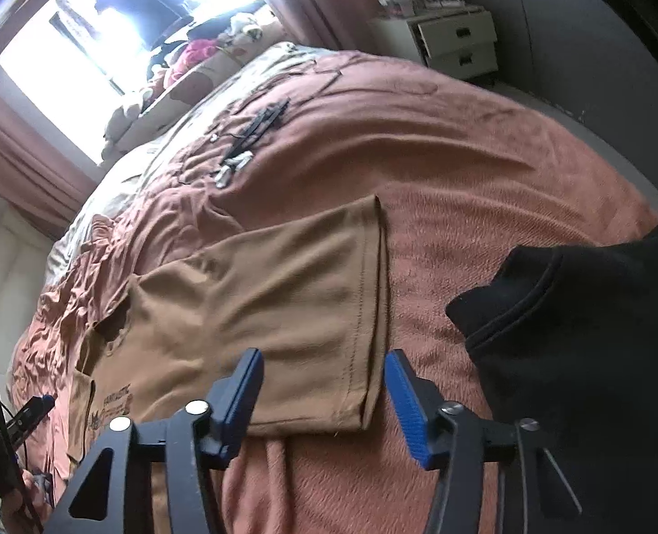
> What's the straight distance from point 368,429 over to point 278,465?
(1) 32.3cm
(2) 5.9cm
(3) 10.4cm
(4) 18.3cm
2
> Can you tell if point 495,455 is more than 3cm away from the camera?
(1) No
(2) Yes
2
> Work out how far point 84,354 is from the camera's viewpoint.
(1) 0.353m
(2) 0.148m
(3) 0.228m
1
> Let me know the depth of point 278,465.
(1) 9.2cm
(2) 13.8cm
2
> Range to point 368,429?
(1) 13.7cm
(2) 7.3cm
1
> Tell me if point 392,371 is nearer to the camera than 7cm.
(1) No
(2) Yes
1
